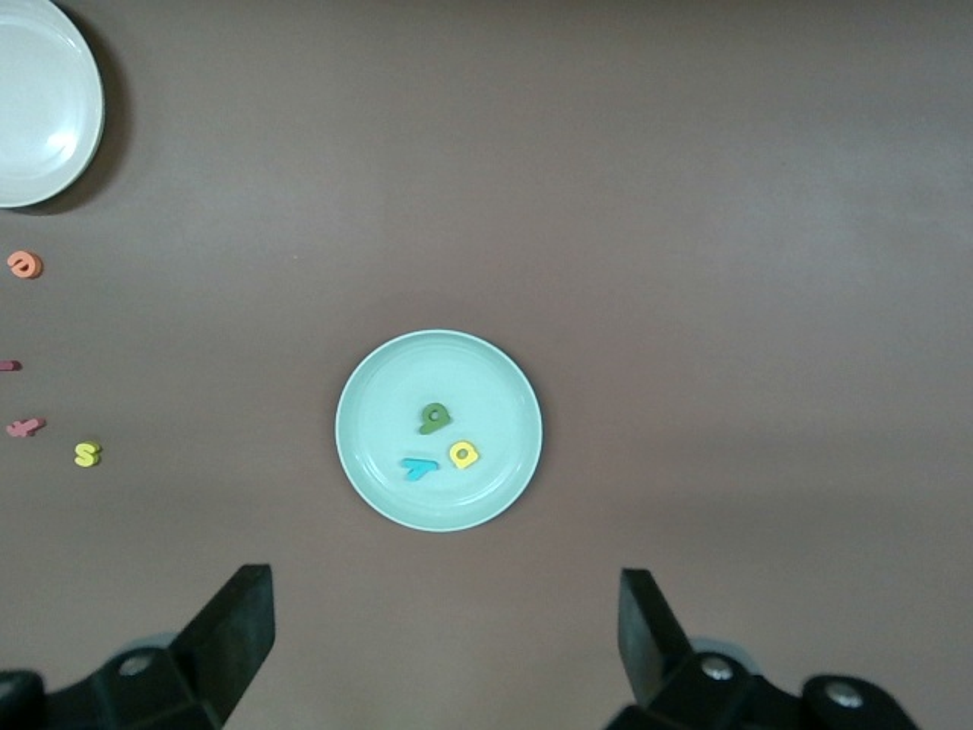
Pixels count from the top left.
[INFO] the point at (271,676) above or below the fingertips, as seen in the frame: below
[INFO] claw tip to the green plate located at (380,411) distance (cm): 42.9
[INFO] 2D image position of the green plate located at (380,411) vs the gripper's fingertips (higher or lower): higher
